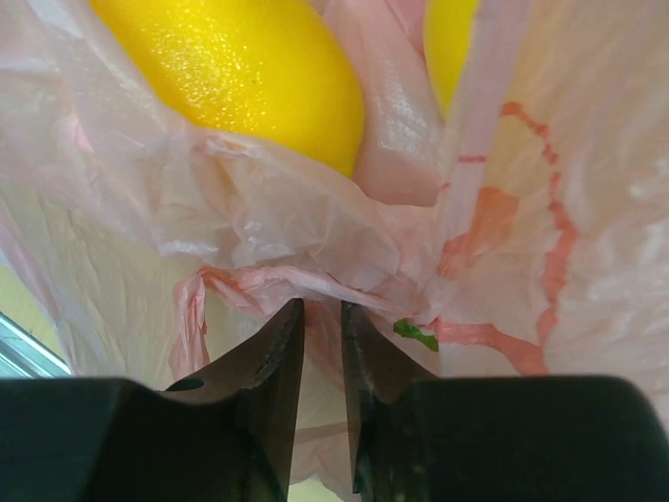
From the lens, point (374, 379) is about 78 millimeters away.
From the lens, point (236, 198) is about 145 millimeters away.
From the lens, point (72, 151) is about 160 millimeters away.
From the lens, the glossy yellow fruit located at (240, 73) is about 128 millimeters away.
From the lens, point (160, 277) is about 180 millimeters away.
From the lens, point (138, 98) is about 136 millimeters away.
